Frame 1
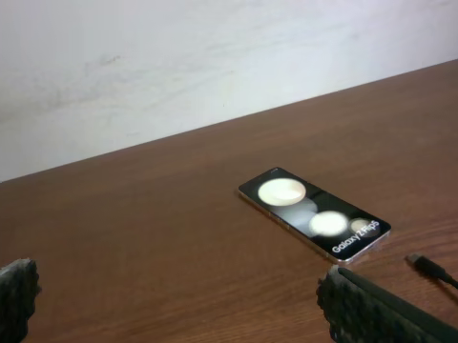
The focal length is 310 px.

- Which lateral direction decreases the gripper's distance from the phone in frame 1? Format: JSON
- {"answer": "right"}
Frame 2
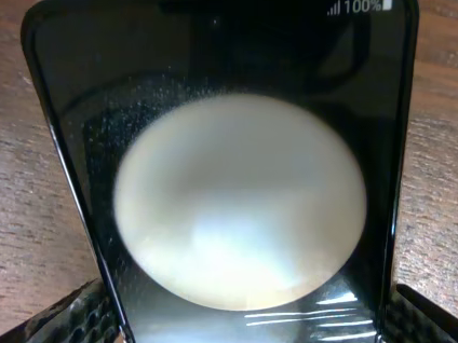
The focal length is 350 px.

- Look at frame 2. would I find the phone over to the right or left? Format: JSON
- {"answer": "left"}
